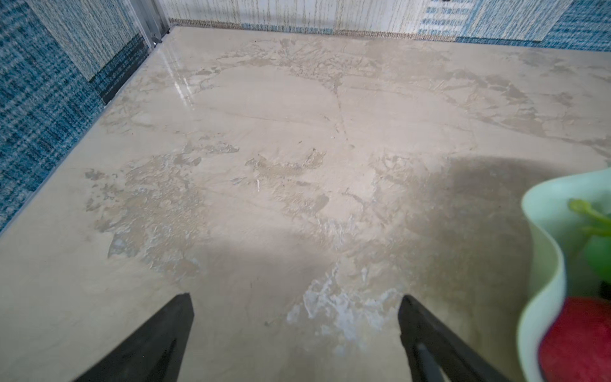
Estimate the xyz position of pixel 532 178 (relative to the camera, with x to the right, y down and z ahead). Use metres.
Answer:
(0.204, -0.011, 0.203)

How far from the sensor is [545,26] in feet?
1.134

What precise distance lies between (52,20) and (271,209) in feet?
1.057

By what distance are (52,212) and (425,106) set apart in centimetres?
36.7

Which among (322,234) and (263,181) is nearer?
(322,234)

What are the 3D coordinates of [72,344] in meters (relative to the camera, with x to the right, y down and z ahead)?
(-0.139, 0.086, 0.124)

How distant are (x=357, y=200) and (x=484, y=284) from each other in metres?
0.097

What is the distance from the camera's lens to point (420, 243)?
0.546 feet

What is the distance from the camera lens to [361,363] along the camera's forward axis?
12.9 centimetres

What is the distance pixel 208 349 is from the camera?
0.419 ft

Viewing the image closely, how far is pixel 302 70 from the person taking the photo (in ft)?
0.910

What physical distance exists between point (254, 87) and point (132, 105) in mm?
137

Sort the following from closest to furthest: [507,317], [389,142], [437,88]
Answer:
[507,317]
[389,142]
[437,88]

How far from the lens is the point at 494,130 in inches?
9.23

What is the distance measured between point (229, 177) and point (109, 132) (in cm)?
14.0

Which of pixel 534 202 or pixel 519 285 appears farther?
pixel 519 285

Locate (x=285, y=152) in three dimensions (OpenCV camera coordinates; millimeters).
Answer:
(-20, -35, 206)

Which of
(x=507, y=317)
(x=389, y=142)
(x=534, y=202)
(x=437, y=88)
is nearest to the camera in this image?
(x=534, y=202)

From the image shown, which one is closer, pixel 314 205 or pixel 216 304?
pixel 216 304

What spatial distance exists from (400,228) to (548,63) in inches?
13.65

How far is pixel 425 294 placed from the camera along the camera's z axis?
0.149 metres

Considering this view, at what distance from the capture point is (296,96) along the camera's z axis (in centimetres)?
25.0

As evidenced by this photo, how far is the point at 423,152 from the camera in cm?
21.5
